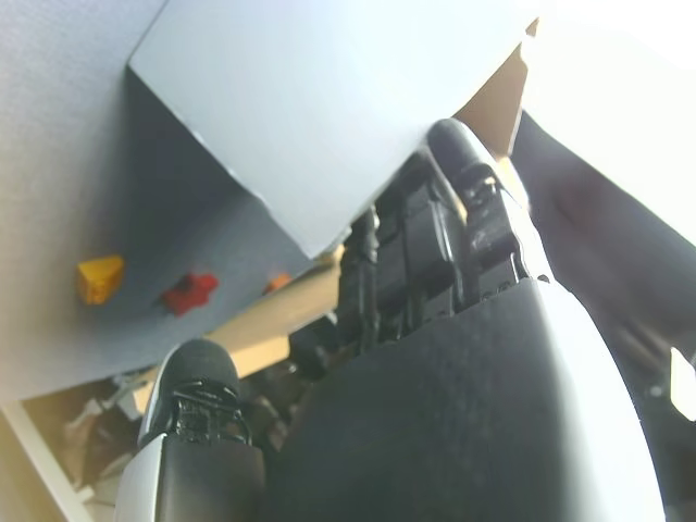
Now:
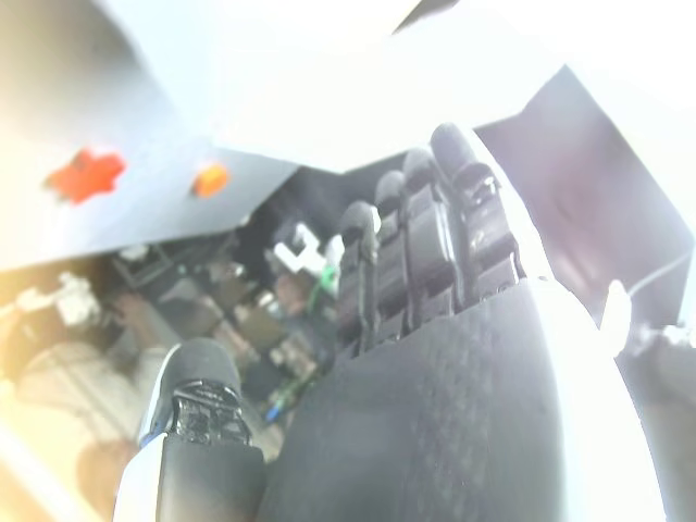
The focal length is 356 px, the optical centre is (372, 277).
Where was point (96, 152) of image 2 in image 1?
[196, 274]
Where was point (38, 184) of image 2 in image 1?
[151, 302]
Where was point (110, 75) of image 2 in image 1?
[214, 216]
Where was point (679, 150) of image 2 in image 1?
out of view
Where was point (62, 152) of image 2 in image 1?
[173, 276]
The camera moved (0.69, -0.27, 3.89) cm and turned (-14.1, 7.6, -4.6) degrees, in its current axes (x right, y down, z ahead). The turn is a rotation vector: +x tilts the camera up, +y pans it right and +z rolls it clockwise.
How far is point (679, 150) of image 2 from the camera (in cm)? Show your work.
Same point in image 1: out of view, so can't triangulate
Depth by eye ≈ 36.7 cm
